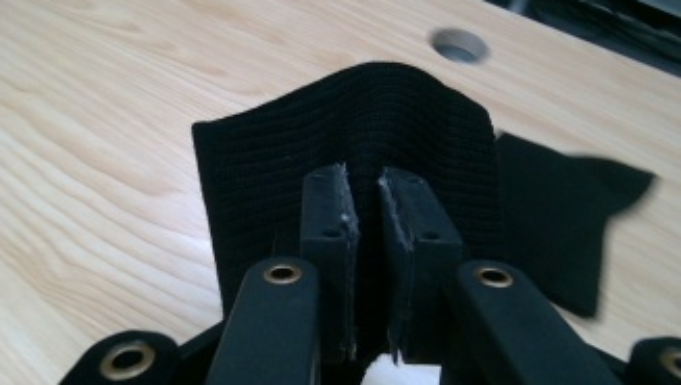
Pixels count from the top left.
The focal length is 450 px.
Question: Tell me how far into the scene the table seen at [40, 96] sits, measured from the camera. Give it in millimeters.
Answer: 284 millimeters.

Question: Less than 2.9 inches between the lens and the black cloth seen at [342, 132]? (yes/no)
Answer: No.

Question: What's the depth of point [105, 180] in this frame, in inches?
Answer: 9.9 inches.

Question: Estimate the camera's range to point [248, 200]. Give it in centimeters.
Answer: 11.1 centimeters.

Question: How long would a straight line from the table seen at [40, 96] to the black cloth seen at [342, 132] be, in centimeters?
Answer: 26.0 centimeters.

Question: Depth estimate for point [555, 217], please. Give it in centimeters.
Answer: 27.3 centimeters.

